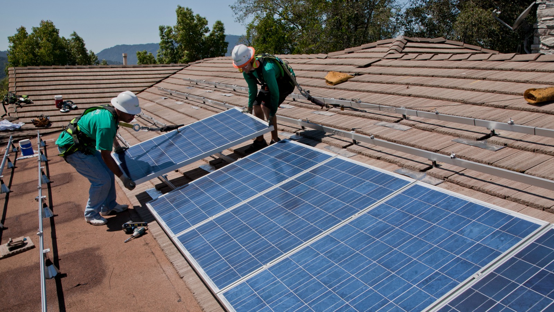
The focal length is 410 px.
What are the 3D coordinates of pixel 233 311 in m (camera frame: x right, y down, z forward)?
(-0.33, 1.19, 3.13)

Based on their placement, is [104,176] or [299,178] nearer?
[299,178]

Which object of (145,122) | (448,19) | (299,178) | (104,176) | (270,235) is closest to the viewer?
(270,235)

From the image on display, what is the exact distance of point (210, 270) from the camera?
12.2 feet

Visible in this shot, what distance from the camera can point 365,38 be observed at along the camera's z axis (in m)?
38.7

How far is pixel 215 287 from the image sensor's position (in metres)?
3.46

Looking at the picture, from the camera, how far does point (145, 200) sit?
643cm

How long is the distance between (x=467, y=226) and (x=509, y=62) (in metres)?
5.89

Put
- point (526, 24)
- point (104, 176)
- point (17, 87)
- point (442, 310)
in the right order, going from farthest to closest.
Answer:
point (526, 24), point (17, 87), point (104, 176), point (442, 310)

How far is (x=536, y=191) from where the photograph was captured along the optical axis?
3893 mm

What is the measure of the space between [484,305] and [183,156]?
4688 millimetres

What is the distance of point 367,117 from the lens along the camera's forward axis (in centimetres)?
711

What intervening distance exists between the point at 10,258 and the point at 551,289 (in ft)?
20.0

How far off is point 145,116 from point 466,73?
27.5ft

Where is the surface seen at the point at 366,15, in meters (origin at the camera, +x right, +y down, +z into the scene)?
(8.39, -13.16, 38.03)

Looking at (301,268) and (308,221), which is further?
(308,221)

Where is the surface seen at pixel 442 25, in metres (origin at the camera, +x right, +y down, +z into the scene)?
(12.44, -9.78, 30.52)

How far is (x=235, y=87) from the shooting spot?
1199 cm

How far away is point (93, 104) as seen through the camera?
16109 millimetres

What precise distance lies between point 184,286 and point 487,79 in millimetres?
6291

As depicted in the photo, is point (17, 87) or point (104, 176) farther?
point (17, 87)

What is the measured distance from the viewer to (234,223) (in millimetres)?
4402

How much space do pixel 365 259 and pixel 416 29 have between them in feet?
109
